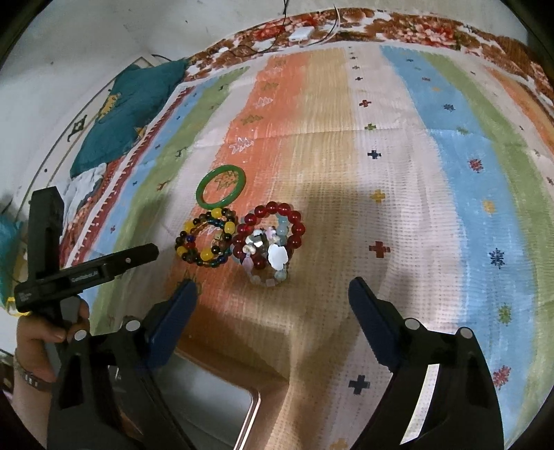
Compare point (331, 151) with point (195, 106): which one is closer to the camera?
point (331, 151)
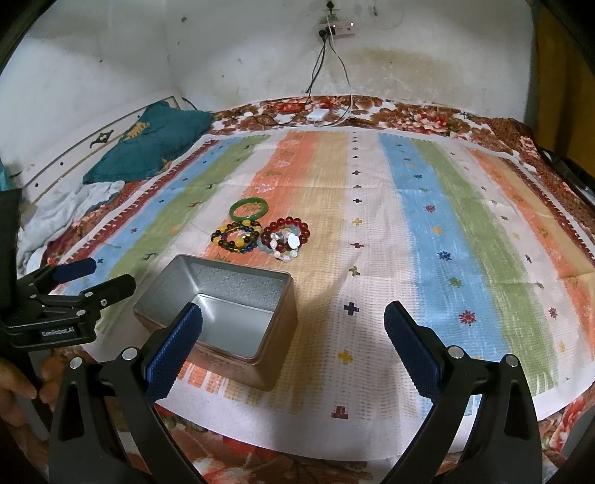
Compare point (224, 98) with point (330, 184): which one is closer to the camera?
point (330, 184)
